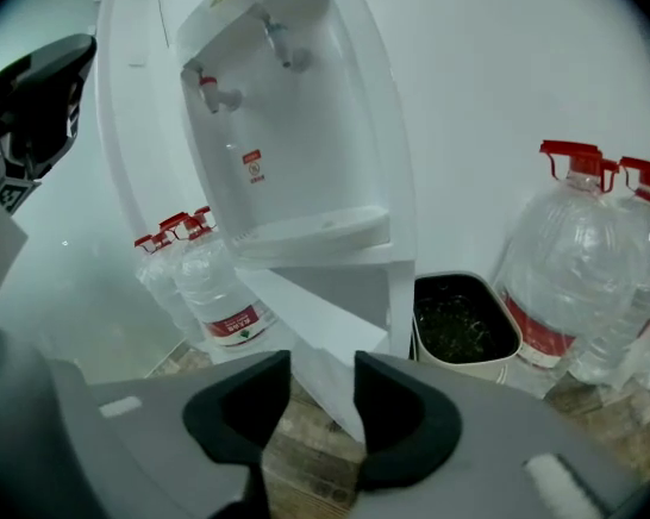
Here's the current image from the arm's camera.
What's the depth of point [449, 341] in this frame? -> 351 millimeters
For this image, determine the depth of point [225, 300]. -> 421 millimeters
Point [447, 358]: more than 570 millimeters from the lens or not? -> Nope
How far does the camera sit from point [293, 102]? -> 179 millimeters
